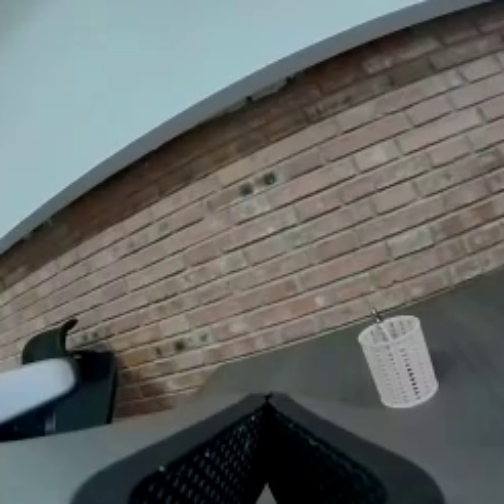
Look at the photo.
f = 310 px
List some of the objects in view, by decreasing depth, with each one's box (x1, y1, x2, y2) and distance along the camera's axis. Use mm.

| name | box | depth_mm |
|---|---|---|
| black office chair | [20, 318, 119, 434] | 759 |
| white mesh basket | [359, 316, 438, 408] | 365 |

